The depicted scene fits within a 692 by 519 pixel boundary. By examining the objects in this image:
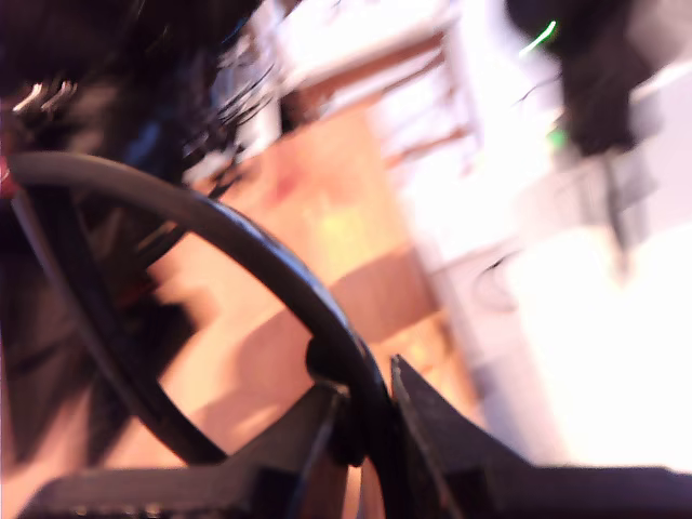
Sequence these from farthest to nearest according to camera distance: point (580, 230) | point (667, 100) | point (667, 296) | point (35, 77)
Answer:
point (667, 100)
point (580, 230)
point (667, 296)
point (35, 77)

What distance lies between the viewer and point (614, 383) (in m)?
0.28

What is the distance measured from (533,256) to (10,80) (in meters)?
0.32

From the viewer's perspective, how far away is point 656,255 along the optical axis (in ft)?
1.04

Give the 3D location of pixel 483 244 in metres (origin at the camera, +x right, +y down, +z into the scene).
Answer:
(0.100, -0.016, 0.375)

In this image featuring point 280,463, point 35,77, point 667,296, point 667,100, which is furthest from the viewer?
point 667,100

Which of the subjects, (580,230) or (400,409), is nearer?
(400,409)

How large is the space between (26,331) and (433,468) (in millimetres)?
148

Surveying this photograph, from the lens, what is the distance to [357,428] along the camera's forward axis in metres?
0.11

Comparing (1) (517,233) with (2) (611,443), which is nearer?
(2) (611,443)

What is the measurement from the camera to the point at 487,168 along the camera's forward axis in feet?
1.37

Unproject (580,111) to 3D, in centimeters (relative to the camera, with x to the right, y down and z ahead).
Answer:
(14.1, -9.6, 30.7)

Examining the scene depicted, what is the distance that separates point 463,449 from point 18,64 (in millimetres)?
240

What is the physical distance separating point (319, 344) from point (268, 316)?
1.032ft

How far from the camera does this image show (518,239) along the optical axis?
365mm

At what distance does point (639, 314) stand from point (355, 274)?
0.21m

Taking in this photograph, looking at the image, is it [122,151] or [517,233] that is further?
[517,233]

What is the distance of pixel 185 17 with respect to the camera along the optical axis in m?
0.21

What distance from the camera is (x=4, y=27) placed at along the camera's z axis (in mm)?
203

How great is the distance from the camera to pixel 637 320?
0.30 meters

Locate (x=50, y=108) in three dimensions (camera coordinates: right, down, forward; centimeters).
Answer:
(-13.7, -7.1, 22.1)

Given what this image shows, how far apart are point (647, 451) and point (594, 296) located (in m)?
0.10

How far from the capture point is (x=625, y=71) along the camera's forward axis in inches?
11.53
